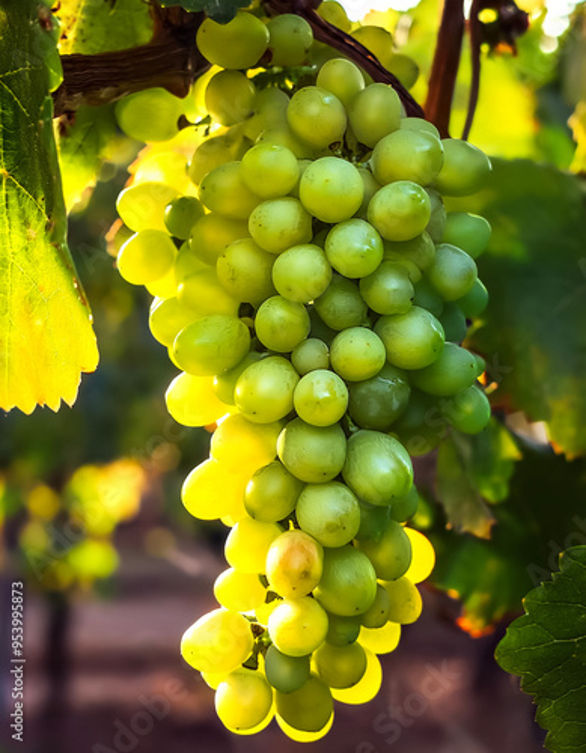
Estimate the physical length of the green grape seen at x=211, y=345 from the picture. 21mm
How wide should I open the fingers to get around the single grape seen at x=329, y=512? 18mm
To grasp the green grape seen at x=211, y=345, what opening width is needed? 15mm
Depth of the single grape seen at x=329, y=512 from the viewer? 311mm
